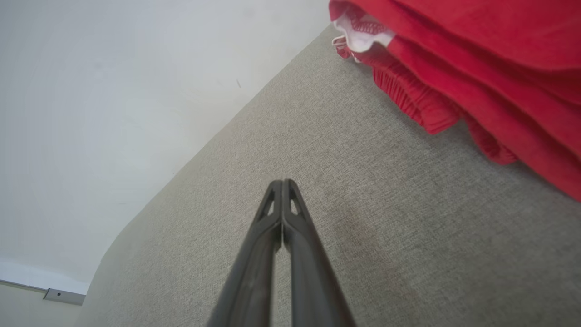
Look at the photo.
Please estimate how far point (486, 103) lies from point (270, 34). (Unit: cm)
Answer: Roughly 48.3 cm
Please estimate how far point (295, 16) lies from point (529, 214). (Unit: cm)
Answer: Roughly 50.4 cm
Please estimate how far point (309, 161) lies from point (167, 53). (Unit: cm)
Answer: Roughly 45.2 cm
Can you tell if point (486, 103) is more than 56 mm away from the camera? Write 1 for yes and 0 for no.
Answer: 1
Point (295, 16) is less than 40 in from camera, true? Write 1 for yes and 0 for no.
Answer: 1
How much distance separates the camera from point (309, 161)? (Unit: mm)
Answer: Roughly 184 mm
